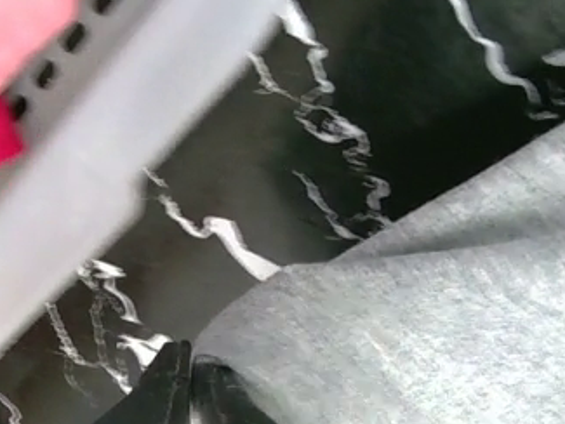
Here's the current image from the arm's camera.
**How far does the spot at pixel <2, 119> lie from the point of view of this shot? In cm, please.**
20.7 cm

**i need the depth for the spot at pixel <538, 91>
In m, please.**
0.182 m

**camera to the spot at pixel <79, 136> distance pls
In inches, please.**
4.2 in

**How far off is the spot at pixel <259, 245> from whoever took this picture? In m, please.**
0.216 m

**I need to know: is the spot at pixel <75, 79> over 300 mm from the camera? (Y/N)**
N

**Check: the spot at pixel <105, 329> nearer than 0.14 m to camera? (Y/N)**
N

